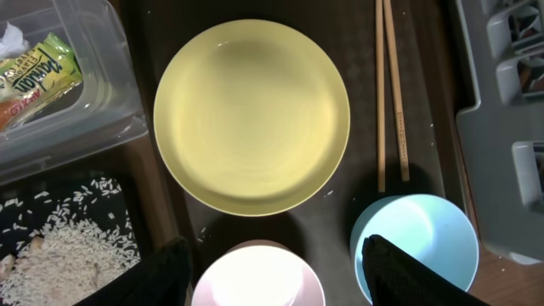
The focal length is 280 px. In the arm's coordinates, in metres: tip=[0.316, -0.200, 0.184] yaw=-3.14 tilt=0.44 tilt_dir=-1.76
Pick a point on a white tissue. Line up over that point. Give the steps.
White tissue: pixel (14, 45)
Spot straight below the gripper: (255, 182)
Offset right in the picture ≈ -0.210 m
Offset up in the picture ≈ 0.121 m
Picture right, in the arm's axes = (cos(yaw), sin(yaw)) = (cos(-3.14), sin(-3.14)) = (-1.000, -0.002)
Picture up, in the arm's axes = (-sin(yaw), cos(yaw)) = (0.002, -1.000)
Move = offset right × picture right + offset up × picture up = -0.210 × (-1.000, -0.002) + 0.121 × (0.002, -1.000) = (0.210, -0.121) m
Goal = tip + move = (0.316, -0.200) + (0.210, -0.121) = (0.526, -0.321) m
Length of the move = √(0.210² + (-0.121)²) = 0.242 m
Already lined up (within 0.02 m)? 0.242 ≥ 0.02, so no
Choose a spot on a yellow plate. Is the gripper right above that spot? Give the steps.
Yellow plate: pixel (252, 114)
Spot straight below the gripper: (255, 182)
Offset right in the picture ≈ -0.004 m
Offset up in the picture ≈ 0.069 m
Picture right, in the arm's axes = (cos(yaw), sin(yaw)) = (cos(-3.14), sin(-3.14)) = (-1.000, -0.002)
Picture up, in the arm's axes = (-sin(yaw), cos(yaw)) = (0.002, -1.000)
Move = offset right × picture right + offset up × picture up = -0.004 × (-1.000, -0.002) + 0.069 × (0.002, -1.000) = (0.004, -0.069) m
Goal = tip + move = (0.316, -0.200) + (0.004, -0.069) = (0.320, -0.269) m
Length of the move = √(0.004² + (-0.069)²) = 0.069 m
Lined up (within 0.02 m)? 0.069 ≥ 0.02, so no
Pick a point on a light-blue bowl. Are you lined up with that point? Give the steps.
Light-blue bowl: pixel (418, 220)
Spot straight below the gripper: (255, 182)
Offset right in the picture ≈ 0.172 m
Offset up in the picture ≈ -0.039 m
Picture right, in the arm's axes = (cos(yaw), sin(yaw)) = (cos(-3.14), sin(-3.14)) = (-1.000, -0.002)
Picture up, in the arm's axes = (-sin(yaw), cos(yaw)) = (0.002, -1.000)
Move = offset right × picture right + offset up × picture up = 0.172 × (-1.000, -0.002) + (-0.039) × (0.002, -1.000) = (-0.172, 0.039) m
Goal = tip + move = (0.316, -0.200) + (-0.172, 0.039) = (0.144, -0.161) m
Length of the move = √((-0.172)² + 0.039²) = 0.176 m
Lined up (within 0.02 m)? 0.176 ≥ 0.02, so no
